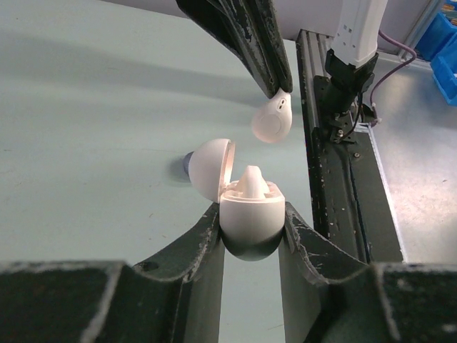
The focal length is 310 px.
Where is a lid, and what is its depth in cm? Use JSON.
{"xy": [212, 158], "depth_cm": 11.9}
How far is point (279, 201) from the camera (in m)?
0.107
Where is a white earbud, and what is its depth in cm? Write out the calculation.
Location: (271, 121)
Opposite edges: (257, 137), (291, 104)
Apparent span = sqrt((291 - 257)^2 + (137 - 104)^2) = 47 px
Actual span: about 1.9 cm
Distance = focal length * actual span / apparent span = 310 * 1.9 / 47 = 12.5 cm
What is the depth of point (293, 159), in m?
0.555
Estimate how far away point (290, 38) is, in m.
0.864
